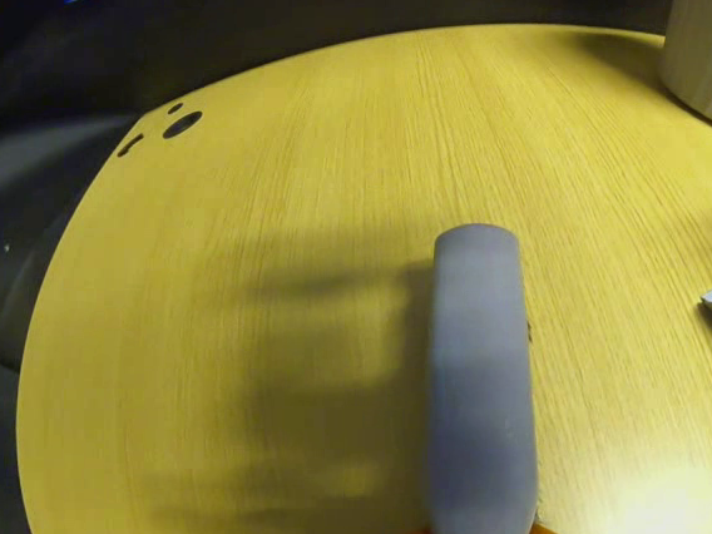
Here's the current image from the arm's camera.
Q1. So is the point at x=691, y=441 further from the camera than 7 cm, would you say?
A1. Yep

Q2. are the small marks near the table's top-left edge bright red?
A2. No, they're dark/black

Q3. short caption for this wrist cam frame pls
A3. Grey rounded bar over a wood-grain tabletop

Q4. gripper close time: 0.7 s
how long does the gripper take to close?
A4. 0.7 s

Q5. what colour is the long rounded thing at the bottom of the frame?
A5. Grey, slightly bluish

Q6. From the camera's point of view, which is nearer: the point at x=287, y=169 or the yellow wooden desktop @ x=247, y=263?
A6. The yellow wooden desktop @ x=247, y=263

